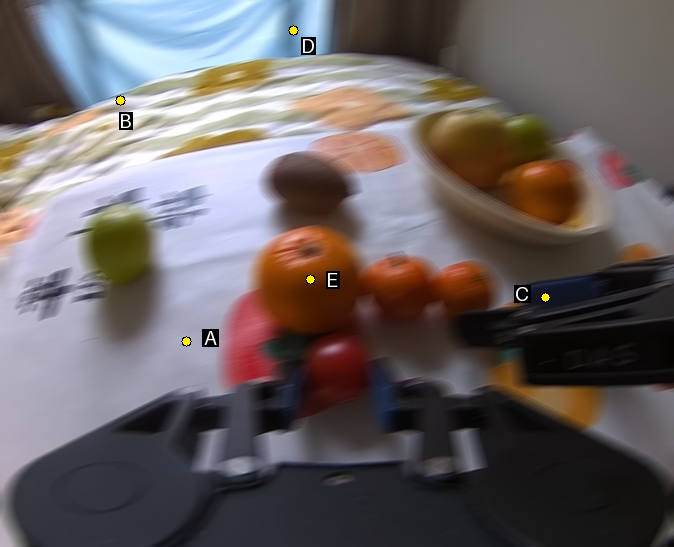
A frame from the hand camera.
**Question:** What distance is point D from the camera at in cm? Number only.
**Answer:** 123.1

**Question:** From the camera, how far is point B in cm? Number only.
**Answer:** 87.4

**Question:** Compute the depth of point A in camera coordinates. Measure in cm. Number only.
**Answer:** 17.7

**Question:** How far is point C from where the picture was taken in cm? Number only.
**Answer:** 16.4

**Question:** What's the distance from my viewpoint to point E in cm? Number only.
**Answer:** 15.7

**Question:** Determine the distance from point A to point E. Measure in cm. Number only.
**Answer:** 8.3

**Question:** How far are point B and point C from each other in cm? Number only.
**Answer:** 127.0

